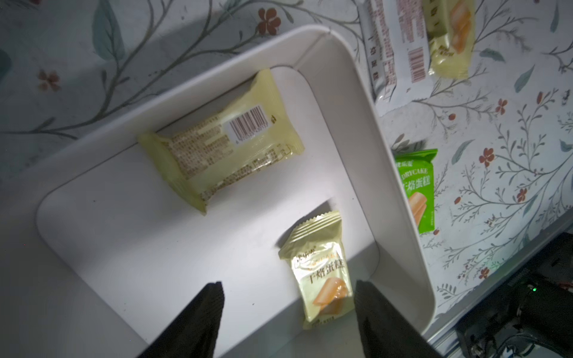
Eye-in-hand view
From where this photo was taken, how far away is the face-up cookie at x=319, y=272 (metres)? Return JSON. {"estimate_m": 0.149}
What's the camera depth reading for the barcode-up cookie at x=221, y=140 (metres)? Return JSON. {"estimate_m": 0.116}
Assess if the surface at x=338, y=303 is at a larger distance from the camera than the surface at x=155, y=143. Return JSON. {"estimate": true}
Not the pixel distance, the real one: how far is the barcode-up cookie at x=221, y=140 from the surface at x=119, y=38 (metres)? Return JSON. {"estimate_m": 0.077}
whats closer to the camera the surface at x=319, y=20 or the surface at x=194, y=169
Return JSON. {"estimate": "surface at x=194, y=169"}
From the camera, how far is the surface at x=312, y=337 (metres)? Return JSON. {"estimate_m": 0.177}
what is distance of the surface at x=119, y=38 to the camera
Use metres. Return JSON. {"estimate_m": 0.111}
